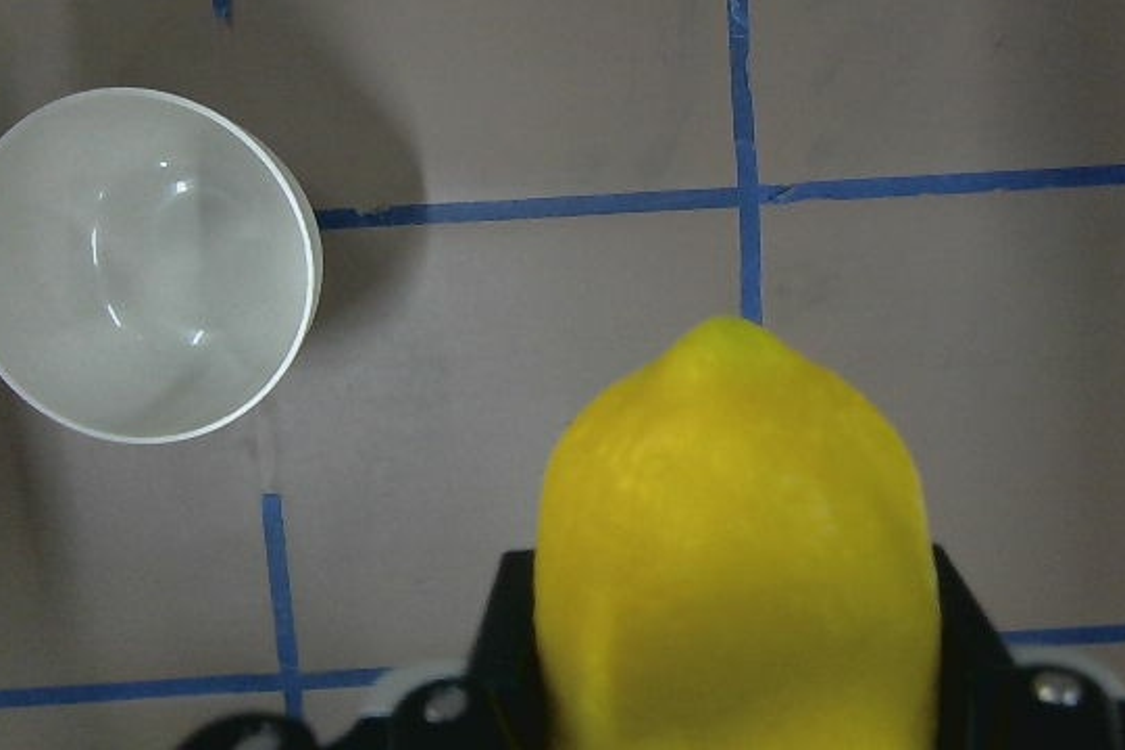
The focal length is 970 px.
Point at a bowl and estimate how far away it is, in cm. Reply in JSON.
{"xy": [151, 240], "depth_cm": 47.4}
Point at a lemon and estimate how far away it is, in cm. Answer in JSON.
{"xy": [734, 571], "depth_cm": 12.2}
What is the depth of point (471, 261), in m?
0.477
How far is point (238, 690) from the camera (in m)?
0.505
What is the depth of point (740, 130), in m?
0.469
